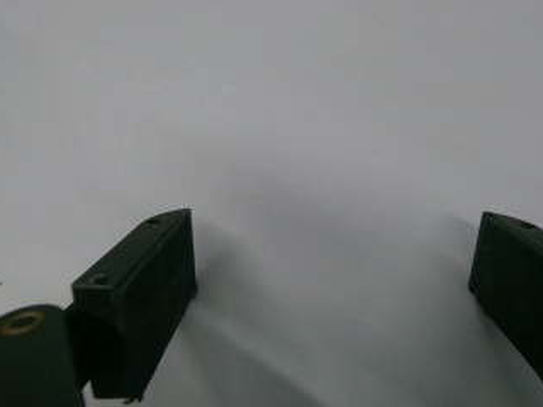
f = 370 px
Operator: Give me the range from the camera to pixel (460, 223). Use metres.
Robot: 0.107 metres
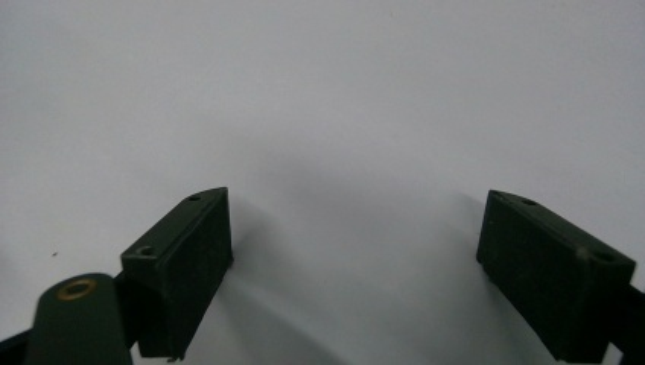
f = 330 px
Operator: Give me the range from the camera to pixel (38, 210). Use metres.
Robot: 0.109 metres
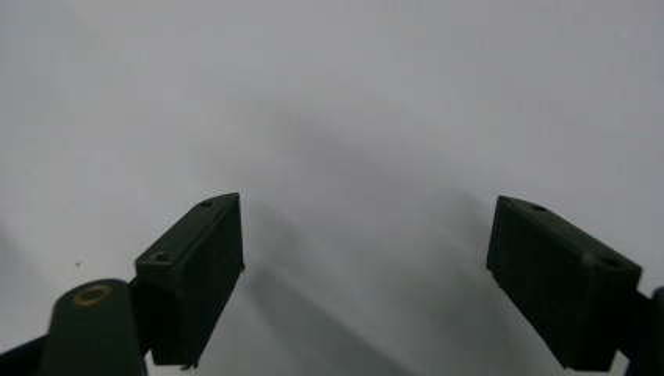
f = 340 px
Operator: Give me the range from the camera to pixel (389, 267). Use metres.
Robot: 0.110 metres
